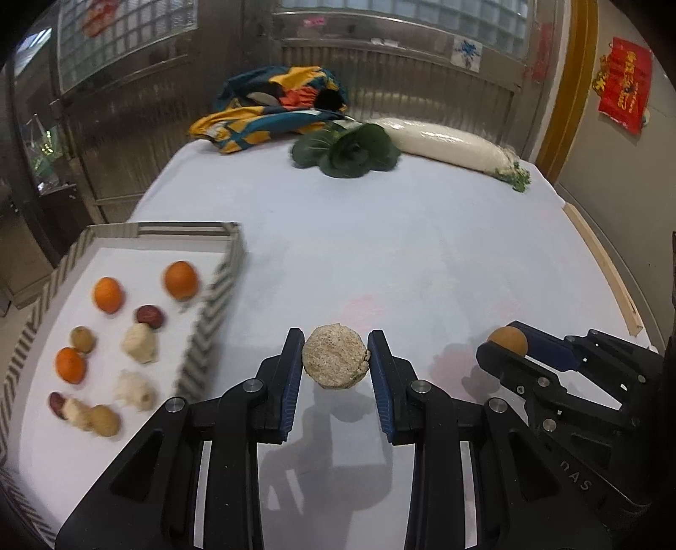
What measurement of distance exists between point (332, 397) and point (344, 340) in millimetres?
70

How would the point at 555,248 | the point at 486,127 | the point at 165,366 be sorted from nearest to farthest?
the point at 165,366 < the point at 555,248 < the point at 486,127

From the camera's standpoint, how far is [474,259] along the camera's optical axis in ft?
0.837

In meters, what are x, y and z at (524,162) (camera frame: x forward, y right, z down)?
(0.533, 0.531, -0.319)

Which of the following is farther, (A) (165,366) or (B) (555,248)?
(B) (555,248)

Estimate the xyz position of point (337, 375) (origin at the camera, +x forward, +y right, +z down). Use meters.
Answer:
(0.103, 0.001, 0.041)

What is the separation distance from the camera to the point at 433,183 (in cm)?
36.0

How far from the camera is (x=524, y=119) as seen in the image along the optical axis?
0.484m

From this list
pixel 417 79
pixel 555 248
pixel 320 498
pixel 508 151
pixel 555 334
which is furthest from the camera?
pixel 417 79

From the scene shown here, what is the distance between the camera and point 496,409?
61 mm

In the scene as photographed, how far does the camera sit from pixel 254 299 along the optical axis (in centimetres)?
20.6

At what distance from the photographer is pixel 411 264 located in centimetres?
24.3

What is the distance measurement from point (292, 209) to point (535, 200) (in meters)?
0.462

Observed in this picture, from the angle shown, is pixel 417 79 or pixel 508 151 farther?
pixel 417 79

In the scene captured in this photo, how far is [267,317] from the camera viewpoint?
0.196 m

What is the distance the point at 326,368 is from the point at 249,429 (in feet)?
0.159

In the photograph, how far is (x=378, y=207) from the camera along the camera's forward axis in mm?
303

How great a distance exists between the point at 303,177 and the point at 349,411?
30.0cm

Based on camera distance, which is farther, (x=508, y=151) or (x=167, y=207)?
(x=508, y=151)

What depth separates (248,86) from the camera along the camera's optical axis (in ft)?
1.429

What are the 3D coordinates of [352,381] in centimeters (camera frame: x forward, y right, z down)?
(10.4, 0.7, 4.5)

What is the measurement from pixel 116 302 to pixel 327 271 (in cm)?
20.1

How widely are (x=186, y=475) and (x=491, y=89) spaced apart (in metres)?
0.806
